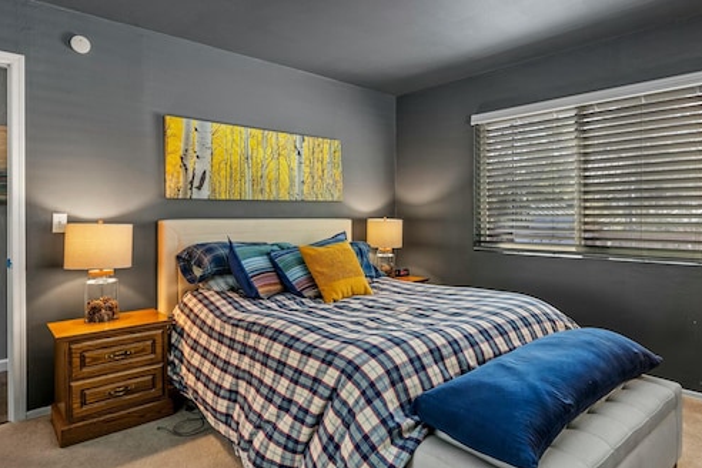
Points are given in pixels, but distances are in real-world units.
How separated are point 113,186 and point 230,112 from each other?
103 cm

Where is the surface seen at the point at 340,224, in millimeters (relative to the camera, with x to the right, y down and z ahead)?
(-90, -90, 4231)

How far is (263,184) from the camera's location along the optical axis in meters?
3.84

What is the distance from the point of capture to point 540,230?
3694 mm

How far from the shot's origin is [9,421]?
2.91 meters

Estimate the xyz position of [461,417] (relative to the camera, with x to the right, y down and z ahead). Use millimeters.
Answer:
(366, 600, 1521)

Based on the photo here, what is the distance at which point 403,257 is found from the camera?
479cm

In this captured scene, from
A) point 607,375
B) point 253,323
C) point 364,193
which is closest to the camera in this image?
point 607,375

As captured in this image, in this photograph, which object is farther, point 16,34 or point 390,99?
point 390,99

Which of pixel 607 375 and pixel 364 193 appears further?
pixel 364 193

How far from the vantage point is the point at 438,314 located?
2.40 meters

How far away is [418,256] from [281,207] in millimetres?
1503

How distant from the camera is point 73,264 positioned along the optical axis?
2.75m

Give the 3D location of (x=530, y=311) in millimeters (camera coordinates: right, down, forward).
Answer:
(962, 415, 2432)

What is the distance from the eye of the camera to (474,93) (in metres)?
4.09

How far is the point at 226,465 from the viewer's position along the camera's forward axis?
7.70ft

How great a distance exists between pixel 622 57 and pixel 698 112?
0.63 m

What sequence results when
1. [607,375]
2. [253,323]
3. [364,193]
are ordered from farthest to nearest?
[364,193], [253,323], [607,375]

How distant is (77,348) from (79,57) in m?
1.81

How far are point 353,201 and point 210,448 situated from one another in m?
2.57

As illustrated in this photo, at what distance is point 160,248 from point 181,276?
239 millimetres

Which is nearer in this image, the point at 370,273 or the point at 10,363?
the point at 10,363

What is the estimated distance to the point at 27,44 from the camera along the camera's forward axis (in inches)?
113
